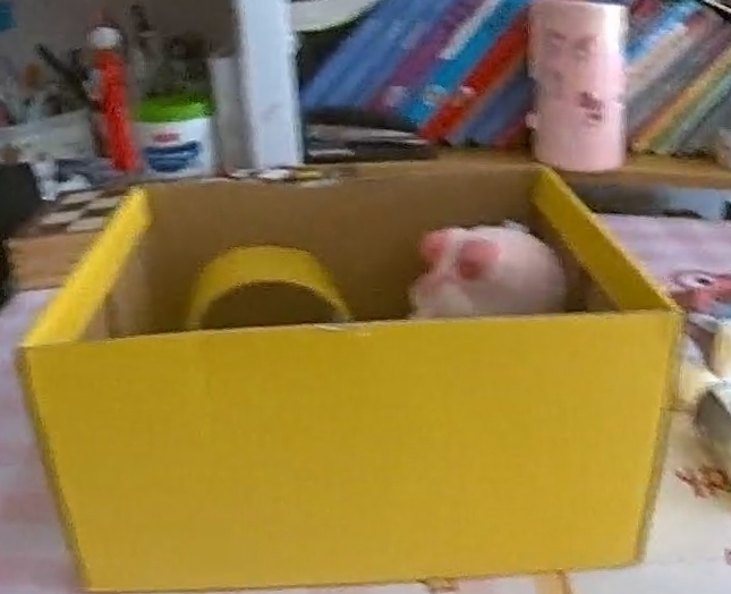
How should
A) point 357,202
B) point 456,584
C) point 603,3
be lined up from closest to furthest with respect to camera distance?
point 456,584 < point 357,202 < point 603,3

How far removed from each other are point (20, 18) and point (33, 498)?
81.3 cm

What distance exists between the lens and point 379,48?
82.6 centimetres

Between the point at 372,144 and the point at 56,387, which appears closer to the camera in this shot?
the point at 56,387

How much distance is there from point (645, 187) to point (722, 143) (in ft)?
0.322

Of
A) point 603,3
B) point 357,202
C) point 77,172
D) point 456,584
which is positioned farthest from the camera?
point 77,172

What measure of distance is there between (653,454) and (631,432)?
0.051 feet

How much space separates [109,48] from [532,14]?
1.279ft

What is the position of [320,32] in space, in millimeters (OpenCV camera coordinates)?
(-43, -272, 834)

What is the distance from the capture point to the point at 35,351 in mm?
280

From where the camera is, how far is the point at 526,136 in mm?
852

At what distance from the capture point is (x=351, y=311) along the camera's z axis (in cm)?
50.0

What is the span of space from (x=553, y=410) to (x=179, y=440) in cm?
13.5

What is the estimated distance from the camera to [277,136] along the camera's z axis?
2.534ft

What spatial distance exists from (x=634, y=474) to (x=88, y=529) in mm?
216

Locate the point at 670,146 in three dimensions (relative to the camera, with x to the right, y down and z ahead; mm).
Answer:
(319, -168, 849)

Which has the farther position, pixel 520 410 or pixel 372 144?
pixel 372 144

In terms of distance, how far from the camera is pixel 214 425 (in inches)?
11.58

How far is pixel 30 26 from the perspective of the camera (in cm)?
99.8

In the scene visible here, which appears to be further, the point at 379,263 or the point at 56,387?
the point at 379,263

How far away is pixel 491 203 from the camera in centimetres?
48.1

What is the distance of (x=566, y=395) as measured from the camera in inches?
11.64

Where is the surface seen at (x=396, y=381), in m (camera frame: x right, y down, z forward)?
(0.011, 0.029, 0.290)
